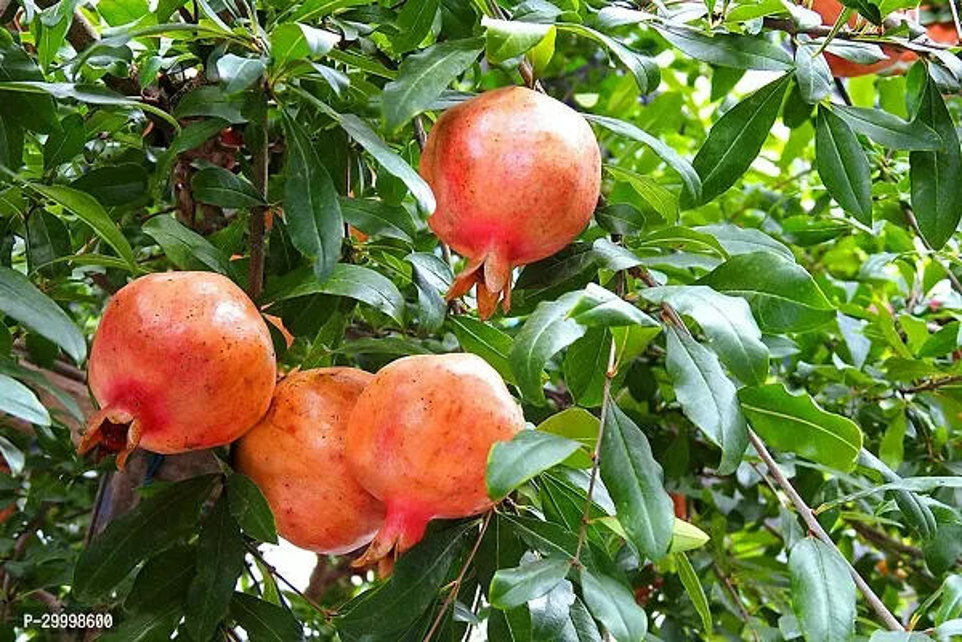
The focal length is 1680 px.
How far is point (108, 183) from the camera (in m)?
0.83
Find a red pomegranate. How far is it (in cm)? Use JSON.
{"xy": [509, 185], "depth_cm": 68.3}
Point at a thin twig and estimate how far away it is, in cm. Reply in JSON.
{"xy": [258, 214], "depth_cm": 79.8}
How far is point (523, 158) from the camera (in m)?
0.68
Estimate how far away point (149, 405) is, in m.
0.69
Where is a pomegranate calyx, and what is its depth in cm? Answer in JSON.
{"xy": [393, 538], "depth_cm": 68.4}
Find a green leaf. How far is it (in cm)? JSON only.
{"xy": [311, 203], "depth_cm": 71.9}
